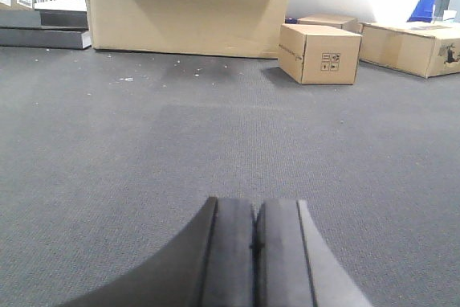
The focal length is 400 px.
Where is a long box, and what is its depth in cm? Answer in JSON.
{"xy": [225, 10], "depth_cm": 91.8}
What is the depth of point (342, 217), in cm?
36.2
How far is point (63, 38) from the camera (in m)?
0.93
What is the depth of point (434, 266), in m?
0.31
